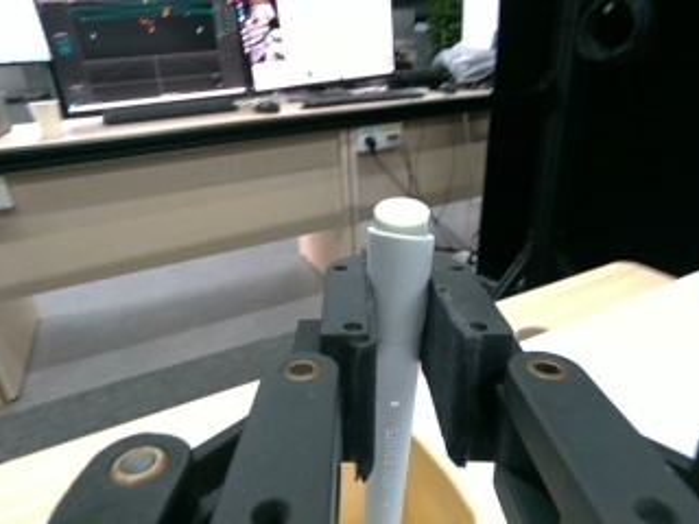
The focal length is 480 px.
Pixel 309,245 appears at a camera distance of 220.4 centimetres.
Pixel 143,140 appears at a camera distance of 92.6 centimetres.
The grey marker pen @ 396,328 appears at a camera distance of 9.7 centimetres.
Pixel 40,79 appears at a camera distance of 376.3 centimetres.
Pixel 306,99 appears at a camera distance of 166.2 centimetres.
